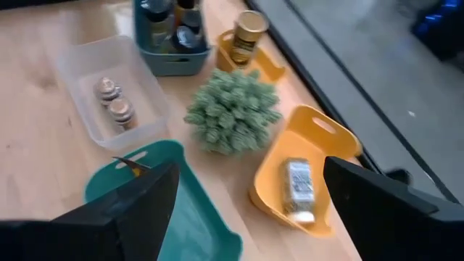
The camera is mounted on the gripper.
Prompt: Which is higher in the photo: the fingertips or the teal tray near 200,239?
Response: the fingertips

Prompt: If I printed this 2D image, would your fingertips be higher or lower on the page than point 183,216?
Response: higher

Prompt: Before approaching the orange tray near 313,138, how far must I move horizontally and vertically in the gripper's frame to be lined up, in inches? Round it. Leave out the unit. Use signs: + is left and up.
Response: [-6, -5]

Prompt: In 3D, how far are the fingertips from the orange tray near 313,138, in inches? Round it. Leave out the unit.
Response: 16

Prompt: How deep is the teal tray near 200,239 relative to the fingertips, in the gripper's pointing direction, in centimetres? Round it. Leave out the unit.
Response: 19

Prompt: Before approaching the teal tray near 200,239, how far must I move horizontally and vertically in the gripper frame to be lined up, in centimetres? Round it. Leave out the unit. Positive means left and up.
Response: [6, -24]

